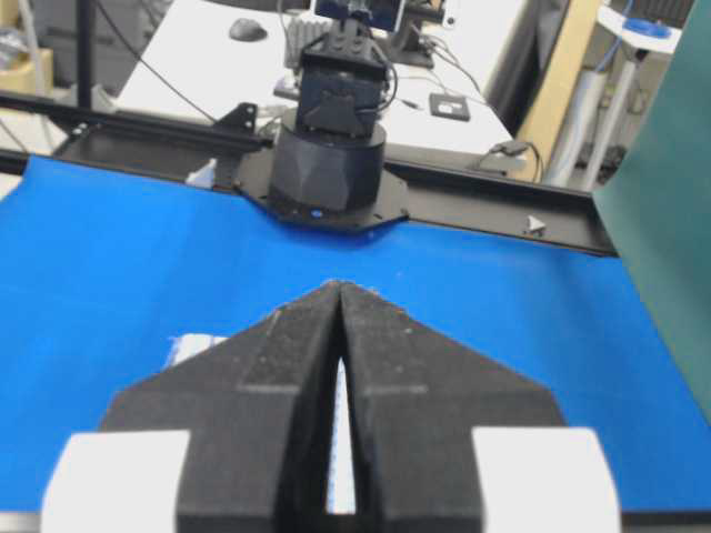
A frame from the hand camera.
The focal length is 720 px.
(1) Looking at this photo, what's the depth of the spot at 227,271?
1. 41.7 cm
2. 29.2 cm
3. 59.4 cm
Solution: 3. 59.4 cm
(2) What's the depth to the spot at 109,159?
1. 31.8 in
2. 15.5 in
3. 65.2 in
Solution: 1. 31.8 in
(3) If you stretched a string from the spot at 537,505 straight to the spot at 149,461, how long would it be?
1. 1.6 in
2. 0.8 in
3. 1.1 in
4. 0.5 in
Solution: 1. 1.6 in
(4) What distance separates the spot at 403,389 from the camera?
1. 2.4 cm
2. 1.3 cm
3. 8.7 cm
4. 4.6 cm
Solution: 3. 8.7 cm
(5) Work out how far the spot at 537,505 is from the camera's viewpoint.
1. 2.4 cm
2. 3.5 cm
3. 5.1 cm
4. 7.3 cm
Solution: 4. 7.3 cm
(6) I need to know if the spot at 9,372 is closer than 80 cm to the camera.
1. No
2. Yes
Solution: 2. Yes
